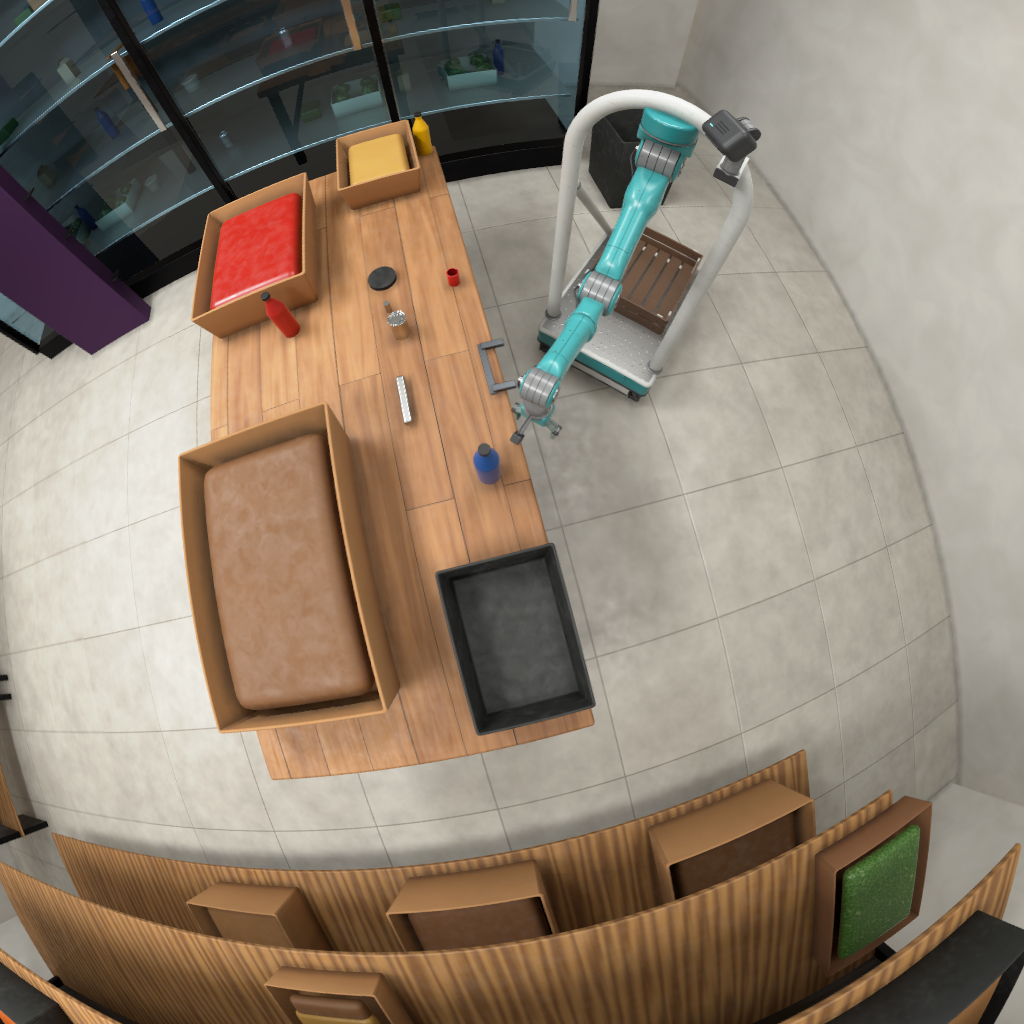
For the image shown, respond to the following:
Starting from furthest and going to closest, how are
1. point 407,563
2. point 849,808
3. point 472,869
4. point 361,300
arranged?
point 849,808 > point 472,869 > point 361,300 > point 407,563

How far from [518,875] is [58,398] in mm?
4265

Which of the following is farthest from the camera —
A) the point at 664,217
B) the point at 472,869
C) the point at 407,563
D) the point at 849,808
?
the point at 664,217

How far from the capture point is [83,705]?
184.8 centimetres

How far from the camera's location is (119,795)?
5.730ft

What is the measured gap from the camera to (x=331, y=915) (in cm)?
144.8

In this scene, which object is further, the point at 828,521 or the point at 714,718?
the point at 828,521

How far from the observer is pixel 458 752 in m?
1.14

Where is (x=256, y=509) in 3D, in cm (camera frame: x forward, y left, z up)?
(108.6, 67.1, 0.7)

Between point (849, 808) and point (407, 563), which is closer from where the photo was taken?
point (407, 563)

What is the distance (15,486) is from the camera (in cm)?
212.2

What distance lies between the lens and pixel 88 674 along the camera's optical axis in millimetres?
1888

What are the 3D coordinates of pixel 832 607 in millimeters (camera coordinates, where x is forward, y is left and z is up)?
(1947, -1652, -492)

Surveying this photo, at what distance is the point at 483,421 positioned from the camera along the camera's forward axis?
1.31 m

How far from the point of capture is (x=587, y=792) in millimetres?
1815

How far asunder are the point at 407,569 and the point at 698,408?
65.34 inches

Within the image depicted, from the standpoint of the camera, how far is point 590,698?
1.05 metres

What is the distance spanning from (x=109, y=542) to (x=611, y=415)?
297.7 cm

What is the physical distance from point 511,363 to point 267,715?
6.021 ft

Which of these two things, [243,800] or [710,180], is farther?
[710,180]

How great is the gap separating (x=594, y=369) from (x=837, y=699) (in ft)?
6.93

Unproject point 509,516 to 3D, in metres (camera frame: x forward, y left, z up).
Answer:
(1.256, 0.007, -0.012)

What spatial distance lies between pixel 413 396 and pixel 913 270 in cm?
275.5
